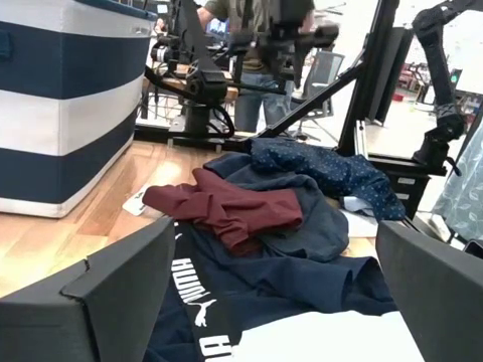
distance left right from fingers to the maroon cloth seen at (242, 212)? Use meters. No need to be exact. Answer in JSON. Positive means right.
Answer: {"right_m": -0.02}
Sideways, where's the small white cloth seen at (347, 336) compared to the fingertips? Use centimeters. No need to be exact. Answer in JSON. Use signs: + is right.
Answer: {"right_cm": 8}
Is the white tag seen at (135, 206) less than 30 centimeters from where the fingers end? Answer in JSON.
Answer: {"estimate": false}
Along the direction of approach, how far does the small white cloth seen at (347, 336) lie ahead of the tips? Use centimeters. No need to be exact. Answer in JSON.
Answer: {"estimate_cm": 12}
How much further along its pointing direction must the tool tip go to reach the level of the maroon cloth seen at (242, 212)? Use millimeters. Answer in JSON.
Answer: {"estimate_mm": 304}
